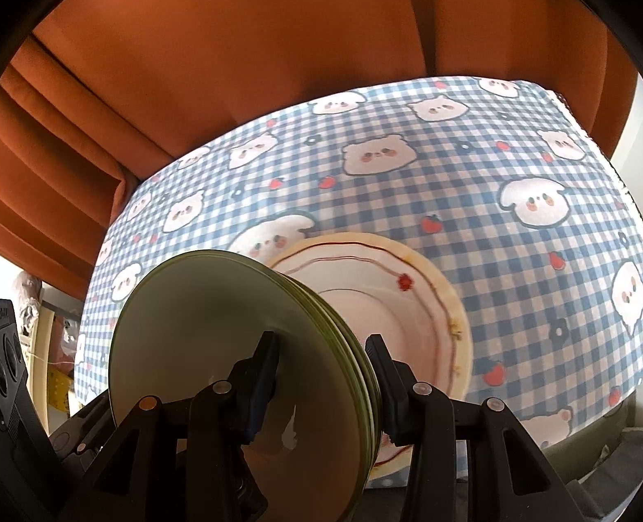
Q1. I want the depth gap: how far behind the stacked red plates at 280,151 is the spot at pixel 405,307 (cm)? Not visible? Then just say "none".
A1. none

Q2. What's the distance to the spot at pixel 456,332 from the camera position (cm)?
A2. 15.2

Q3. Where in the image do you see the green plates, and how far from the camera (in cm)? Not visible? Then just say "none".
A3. 224,348, 11.8 cm

